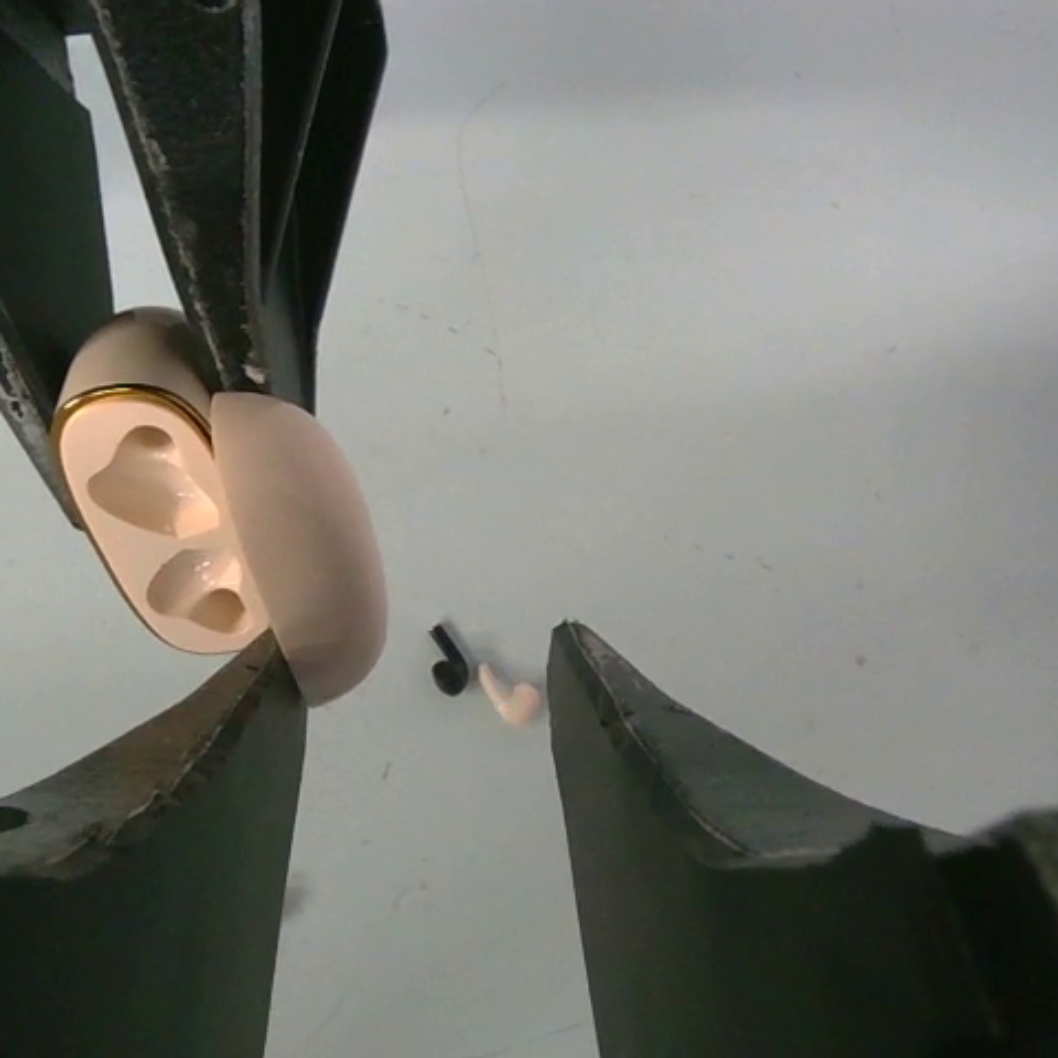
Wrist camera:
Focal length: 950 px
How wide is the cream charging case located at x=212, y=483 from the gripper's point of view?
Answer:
53 mm
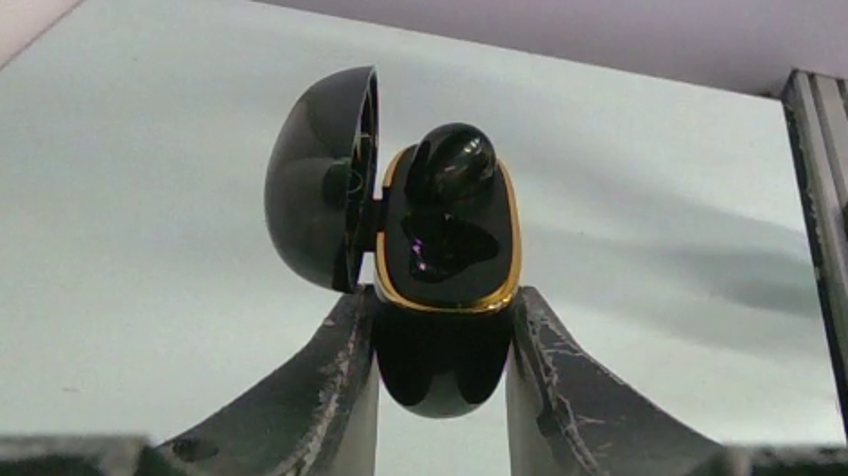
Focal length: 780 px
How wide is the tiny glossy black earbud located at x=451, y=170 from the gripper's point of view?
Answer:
13 mm
